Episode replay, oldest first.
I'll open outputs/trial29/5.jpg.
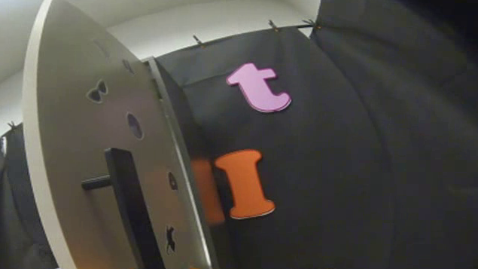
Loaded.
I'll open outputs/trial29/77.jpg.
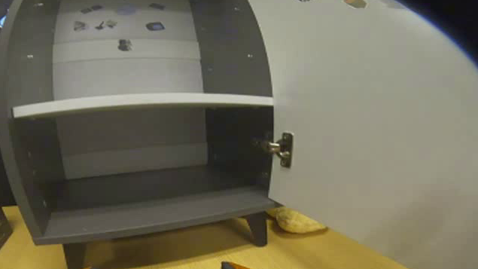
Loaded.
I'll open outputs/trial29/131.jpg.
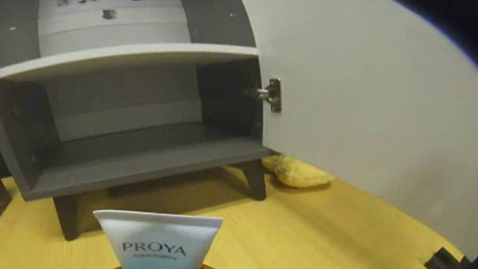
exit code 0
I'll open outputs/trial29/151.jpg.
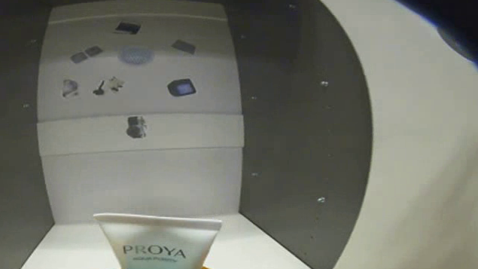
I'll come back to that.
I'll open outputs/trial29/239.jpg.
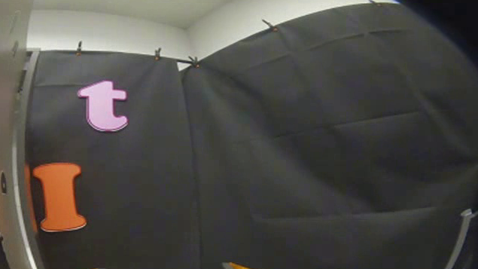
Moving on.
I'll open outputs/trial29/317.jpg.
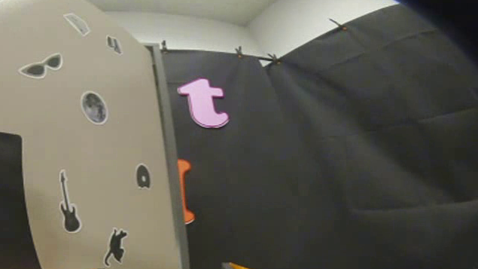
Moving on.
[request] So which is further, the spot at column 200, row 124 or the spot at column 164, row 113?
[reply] The spot at column 200, row 124
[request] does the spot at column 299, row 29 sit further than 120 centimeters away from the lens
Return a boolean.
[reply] True
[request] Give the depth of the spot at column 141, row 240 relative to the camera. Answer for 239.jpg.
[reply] About 74 centimeters
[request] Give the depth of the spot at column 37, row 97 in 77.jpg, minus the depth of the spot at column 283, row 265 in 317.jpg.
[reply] -58 centimeters
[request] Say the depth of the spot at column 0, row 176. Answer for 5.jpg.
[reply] About 89 centimeters
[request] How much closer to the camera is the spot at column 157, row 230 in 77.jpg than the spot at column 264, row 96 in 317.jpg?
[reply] 80 centimeters
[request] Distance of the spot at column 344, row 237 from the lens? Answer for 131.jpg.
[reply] About 33 centimeters
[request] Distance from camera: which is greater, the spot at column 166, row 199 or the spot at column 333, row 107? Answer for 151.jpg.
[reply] The spot at column 166, row 199
